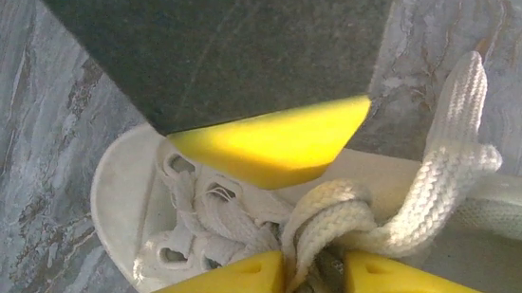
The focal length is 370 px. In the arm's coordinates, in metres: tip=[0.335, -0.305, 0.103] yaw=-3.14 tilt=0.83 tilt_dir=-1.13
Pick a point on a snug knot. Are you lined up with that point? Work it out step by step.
Snug knot: pixel (327, 212)
Where the gripper would land if lowered straight down: (313, 271)
Offset right in the picture ≈ 0.007 m
Offset up in the picture ≈ 0.014 m
Picture right, in the arm's axes = (cos(yaw), sin(yaw)) = (cos(-3.14), sin(-3.14)) = (-1.000, -0.002)
Picture up, in the arm's axes = (-sin(yaw), cos(yaw)) = (0.002, -1.000)
Move = offset right * picture right + offset up * picture up = 0.007 * (-1.000, -0.002) + 0.014 * (0.002, -1.000) = (-0.007, -0.014) m
New position = tip + move = (0.335, -0.305) + (-0.007, -0.014) = (0.328, -0.319) m
Distance to move = sqrt((-0.007)^2 + (-0.014)^2) = 0.016 m
Lined up (within 0.02 m)? 0.016 < 0.02, so yes
